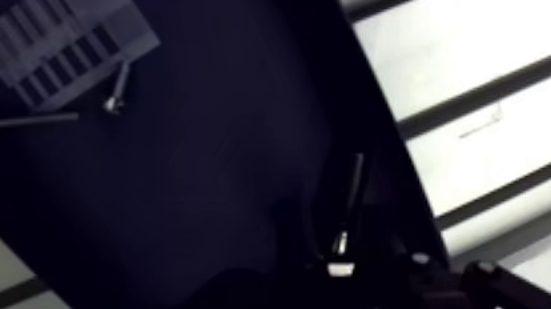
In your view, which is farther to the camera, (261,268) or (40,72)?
(261,268)

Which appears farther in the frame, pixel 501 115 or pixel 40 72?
pixel 501 115

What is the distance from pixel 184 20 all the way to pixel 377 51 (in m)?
0.064

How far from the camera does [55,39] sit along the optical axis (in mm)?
144

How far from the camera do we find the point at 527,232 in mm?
214

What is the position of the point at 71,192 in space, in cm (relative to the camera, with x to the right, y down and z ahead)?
(-7.2, 1.3, 17.0)

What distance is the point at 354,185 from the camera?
0.573 ft

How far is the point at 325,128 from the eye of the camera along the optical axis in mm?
172

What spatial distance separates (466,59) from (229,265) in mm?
118

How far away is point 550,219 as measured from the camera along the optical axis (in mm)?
213

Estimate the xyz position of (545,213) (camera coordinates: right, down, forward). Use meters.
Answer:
(0.127, 0.026, 0.215)

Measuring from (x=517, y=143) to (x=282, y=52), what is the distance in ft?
0.348

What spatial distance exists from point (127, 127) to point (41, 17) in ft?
0.149

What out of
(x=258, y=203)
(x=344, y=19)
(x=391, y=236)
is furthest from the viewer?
(x=258, y=203)

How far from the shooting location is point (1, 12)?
0.137m

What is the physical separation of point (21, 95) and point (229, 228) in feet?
0.287

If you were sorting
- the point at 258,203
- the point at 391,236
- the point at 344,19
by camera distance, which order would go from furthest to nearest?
the point at 258,203 → the point at 391,236 → the point at 344,19

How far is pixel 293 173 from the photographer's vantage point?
178 mm

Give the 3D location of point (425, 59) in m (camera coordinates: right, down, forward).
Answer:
(0.052, -0.033, 0.170)

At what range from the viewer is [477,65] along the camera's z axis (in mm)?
174

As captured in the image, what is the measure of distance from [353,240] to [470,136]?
0.203 feet

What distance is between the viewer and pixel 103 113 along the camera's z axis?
15.8cm
